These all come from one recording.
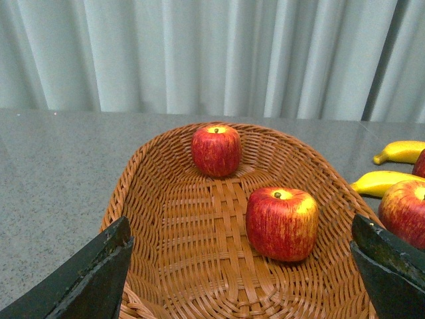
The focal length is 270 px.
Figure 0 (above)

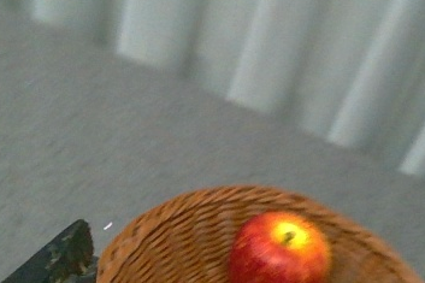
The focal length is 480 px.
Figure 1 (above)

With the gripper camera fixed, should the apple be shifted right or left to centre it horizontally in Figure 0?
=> left
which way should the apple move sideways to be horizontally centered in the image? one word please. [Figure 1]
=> left
